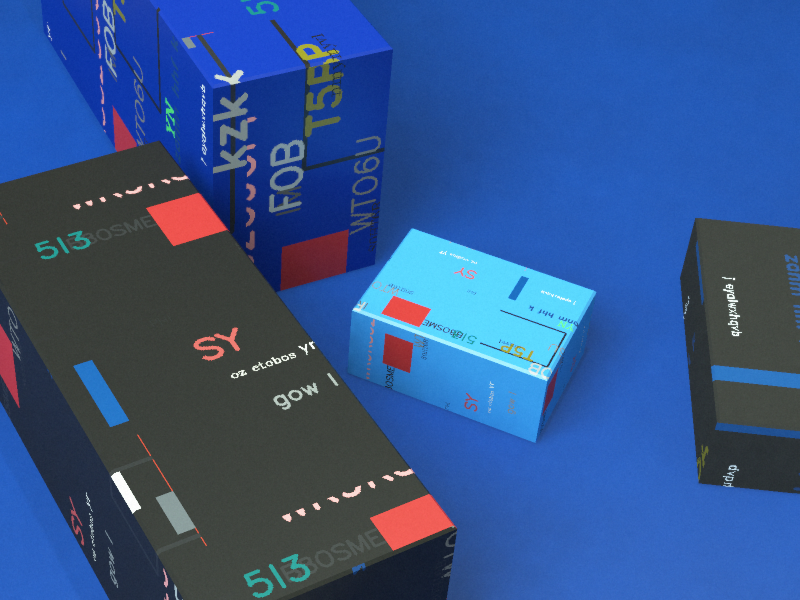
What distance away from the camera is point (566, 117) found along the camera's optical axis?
0.624 meters

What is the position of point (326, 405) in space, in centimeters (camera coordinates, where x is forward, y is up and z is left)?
(41.3, -2.7, 1.9)

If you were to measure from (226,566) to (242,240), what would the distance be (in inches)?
6.37

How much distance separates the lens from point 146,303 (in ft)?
1.433

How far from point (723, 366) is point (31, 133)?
27.2 cm

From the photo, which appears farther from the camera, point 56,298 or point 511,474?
point 511,474

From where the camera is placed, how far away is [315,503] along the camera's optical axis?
15.27 inches

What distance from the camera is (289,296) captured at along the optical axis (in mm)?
533

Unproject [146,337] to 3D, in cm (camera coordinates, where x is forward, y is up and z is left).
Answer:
(42.7, -1.0, 6.8)

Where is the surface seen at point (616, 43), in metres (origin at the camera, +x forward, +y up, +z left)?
(0.667, 0.108, -0.091)

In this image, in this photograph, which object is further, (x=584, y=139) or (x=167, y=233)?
(x=584, y=139)

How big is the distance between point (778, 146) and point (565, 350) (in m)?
0.182

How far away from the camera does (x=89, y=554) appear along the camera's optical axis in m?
0.440

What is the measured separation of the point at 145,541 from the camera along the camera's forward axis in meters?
0.380

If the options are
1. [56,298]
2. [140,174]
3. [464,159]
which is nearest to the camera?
[56,298]

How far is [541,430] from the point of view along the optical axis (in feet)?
1.619

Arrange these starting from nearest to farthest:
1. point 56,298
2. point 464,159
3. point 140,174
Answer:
point 56,298 → point 140,174 → point 464,159

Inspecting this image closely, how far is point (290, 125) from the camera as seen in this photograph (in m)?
0.489

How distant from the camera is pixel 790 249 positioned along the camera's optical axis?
52.7cm

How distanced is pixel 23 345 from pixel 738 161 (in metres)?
0.300

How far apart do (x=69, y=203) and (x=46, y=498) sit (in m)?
0.086

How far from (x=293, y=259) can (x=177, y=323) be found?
101 mm
